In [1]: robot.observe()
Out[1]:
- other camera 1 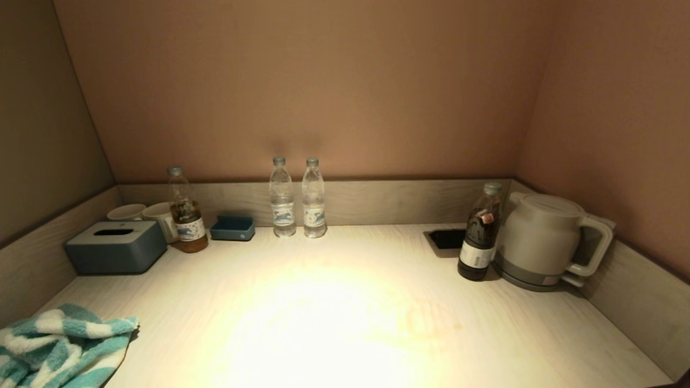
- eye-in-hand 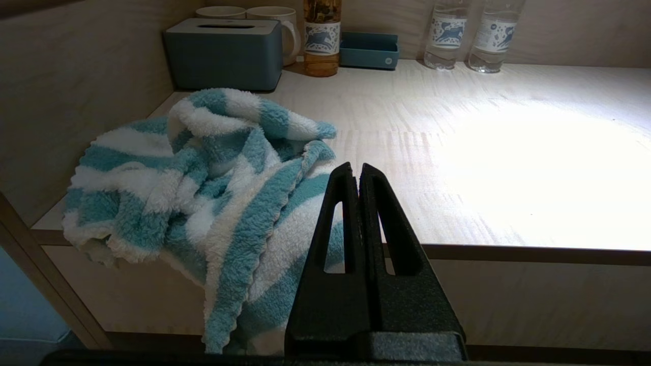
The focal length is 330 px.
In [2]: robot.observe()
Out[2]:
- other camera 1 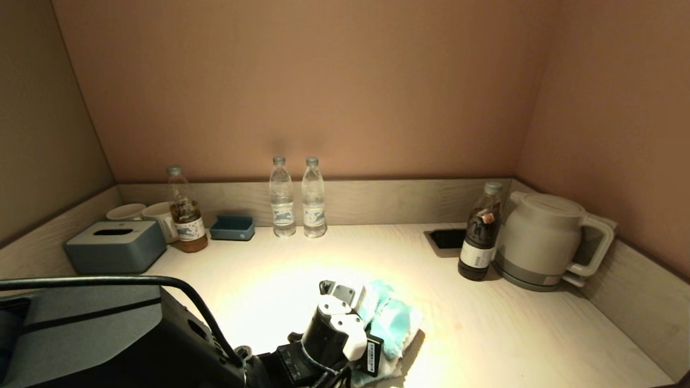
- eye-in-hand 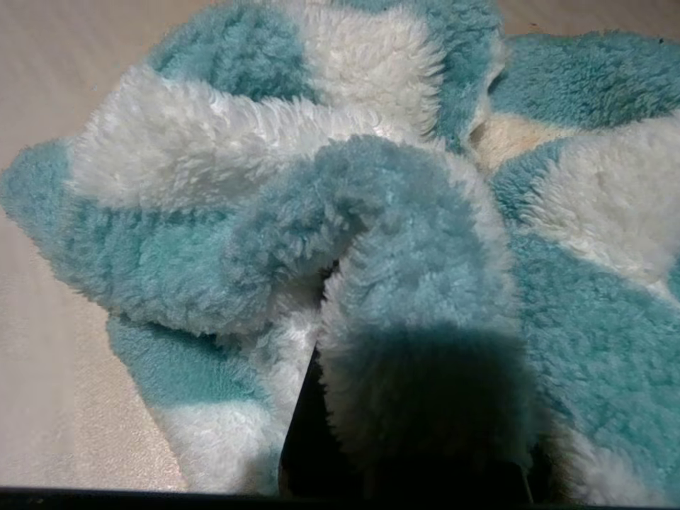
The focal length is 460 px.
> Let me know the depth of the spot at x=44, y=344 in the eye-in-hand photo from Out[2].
About 143 mm from the camera.
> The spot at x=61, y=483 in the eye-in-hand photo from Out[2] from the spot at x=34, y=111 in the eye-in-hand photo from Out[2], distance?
About 137 mm.
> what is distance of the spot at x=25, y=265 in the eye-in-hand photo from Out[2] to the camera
About 153 mm.
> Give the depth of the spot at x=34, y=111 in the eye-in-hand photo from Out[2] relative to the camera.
Estimated at 180 mm.
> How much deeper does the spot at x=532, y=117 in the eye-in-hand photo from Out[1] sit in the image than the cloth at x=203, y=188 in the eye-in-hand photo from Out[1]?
The spot at x=532, y=117 in the eye-in-hand photo from Out[1] sits 205 mm further back.
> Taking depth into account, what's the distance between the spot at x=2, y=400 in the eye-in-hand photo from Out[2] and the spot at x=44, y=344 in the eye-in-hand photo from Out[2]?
19 mm or so.
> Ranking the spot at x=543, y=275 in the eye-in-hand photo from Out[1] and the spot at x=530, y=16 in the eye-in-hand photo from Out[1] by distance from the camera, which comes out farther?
Probably the spot at x=530, y=16 in the eye-in-hand photo from Out[1].
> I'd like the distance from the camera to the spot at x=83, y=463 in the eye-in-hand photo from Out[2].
Looks like 131 mm.
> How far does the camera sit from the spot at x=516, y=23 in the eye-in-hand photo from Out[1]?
Somewhere near 603 mm.
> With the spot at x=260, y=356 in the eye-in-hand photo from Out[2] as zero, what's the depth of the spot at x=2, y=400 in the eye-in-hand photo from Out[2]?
25 mm, approximately.
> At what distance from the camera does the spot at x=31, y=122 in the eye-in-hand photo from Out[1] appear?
The camera is 277 mm from the spot at x=31, y=122 in the eye-in-hand photo from Out[1].
